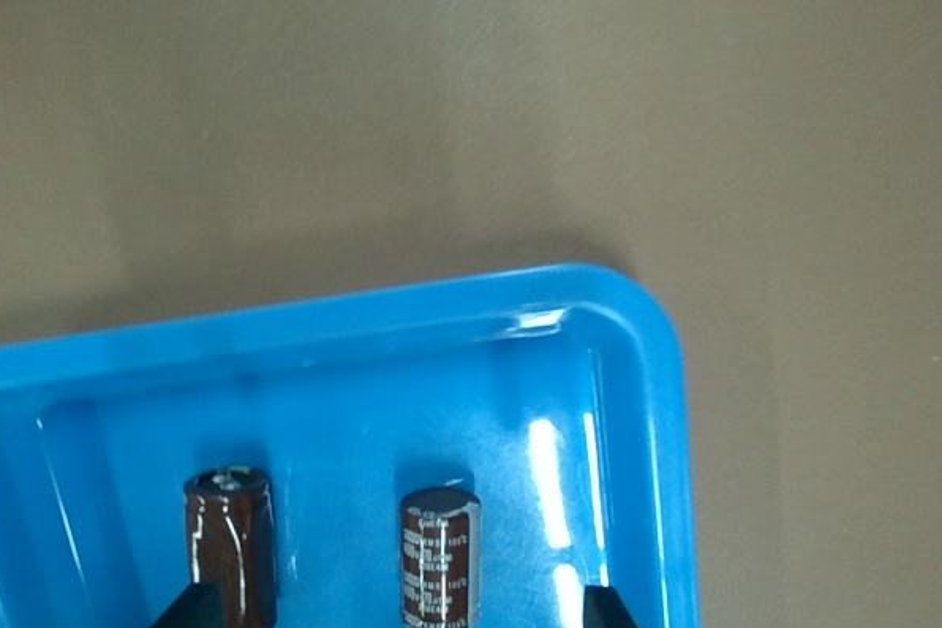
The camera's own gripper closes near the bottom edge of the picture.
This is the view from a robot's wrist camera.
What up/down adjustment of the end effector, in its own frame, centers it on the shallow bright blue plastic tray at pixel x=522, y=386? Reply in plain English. The TCP, moving up or down in the tool frame to center on the shallow bright blue plastic tray at pixel x=522, y=386, needs to go 0.056 m up.
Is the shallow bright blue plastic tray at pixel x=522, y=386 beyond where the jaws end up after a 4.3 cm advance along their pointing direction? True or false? True
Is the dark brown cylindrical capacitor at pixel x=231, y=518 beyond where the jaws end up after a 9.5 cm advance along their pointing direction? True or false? False
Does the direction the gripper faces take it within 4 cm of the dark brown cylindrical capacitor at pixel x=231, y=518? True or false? False
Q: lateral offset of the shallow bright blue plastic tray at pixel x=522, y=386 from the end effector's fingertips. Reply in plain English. Measured left/right from the fingertips, the shallow bright blue plastic tray at pixel x=522, y=386 sits 0.040 m right.
